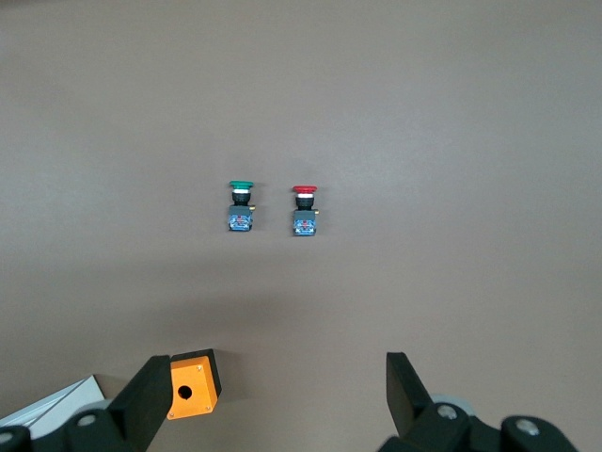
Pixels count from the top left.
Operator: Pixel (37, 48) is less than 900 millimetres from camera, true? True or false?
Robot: True
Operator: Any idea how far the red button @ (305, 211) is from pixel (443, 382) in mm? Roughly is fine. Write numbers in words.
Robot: Three hundred seventy-two millimetres
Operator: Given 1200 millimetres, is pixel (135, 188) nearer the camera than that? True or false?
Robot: True
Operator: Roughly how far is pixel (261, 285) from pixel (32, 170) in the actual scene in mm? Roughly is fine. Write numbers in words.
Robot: Four hundred twenty-five millimetres
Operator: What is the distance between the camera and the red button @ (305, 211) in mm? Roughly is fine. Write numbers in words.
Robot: Five hundred sixty-seven millimetres
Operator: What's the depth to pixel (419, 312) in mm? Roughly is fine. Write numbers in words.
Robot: Six hundred two millimetres
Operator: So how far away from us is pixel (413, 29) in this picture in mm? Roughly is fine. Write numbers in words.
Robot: Five hundred seventy millimetres
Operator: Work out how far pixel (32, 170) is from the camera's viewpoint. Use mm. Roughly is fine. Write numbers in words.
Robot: Five hundred ninety-seven millimetres
